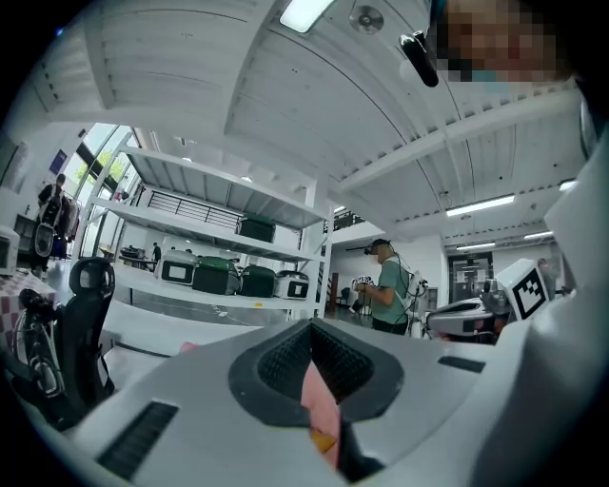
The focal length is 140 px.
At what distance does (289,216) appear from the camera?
4.804 feet

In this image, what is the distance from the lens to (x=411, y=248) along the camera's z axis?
3637 mm

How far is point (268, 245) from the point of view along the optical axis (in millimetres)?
1016

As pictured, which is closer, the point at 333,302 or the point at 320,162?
the point at 320,162

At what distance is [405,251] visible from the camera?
3.750 meters

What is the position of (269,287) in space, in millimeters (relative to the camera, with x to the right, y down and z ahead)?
(-295, 352, 1130)

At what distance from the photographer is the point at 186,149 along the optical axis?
346.8cm

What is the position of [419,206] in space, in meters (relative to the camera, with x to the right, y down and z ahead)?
(2.302, -0.773, 2.429)

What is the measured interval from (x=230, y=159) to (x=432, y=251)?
658.1cm

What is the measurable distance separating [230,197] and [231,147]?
0.842 meters

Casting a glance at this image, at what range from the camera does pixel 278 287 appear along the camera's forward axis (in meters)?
1.212

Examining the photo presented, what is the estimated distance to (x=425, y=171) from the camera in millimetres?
1576

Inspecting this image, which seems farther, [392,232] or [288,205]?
[392,232]

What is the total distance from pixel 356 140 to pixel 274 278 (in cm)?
179.8

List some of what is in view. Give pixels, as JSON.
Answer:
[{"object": "pillow", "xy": [324, 441]}, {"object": "pink seat", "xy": [319, 404]}]

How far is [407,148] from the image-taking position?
1287mm

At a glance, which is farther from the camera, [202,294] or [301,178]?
[301,178]

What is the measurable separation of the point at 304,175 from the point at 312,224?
83.0 centimetres
